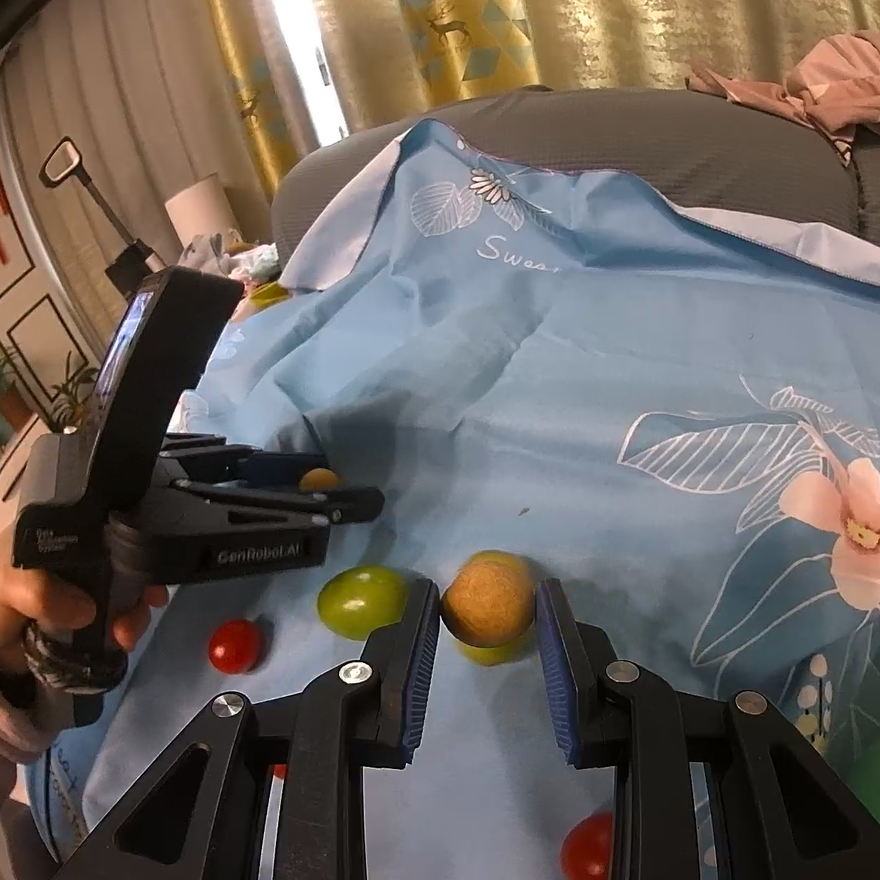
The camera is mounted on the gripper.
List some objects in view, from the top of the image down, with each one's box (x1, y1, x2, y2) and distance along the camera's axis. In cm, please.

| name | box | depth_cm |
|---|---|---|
| white lamp | [165, 173, 239, 247] | 73.0 |
| green fruit | [317, 565, 407, 641] | 16.5 |
| red cherry tomato | [209, 619, 263, 675] | 16.8 |

